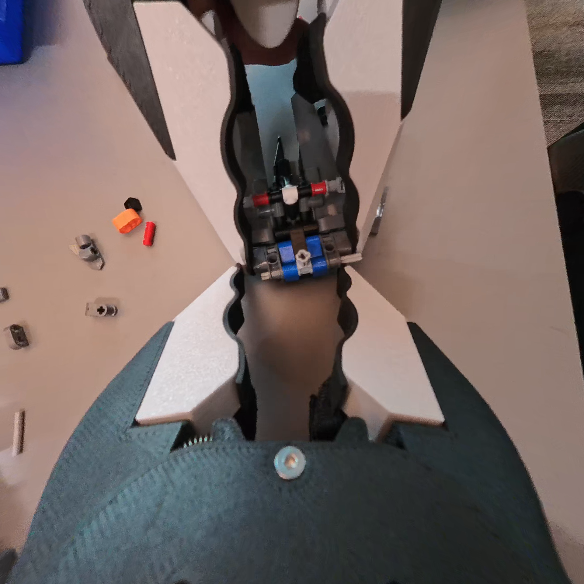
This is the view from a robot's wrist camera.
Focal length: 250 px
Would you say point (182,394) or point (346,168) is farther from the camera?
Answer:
Point (346,168).
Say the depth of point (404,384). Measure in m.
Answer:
0.069 metres.
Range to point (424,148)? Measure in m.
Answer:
0.162 metres.
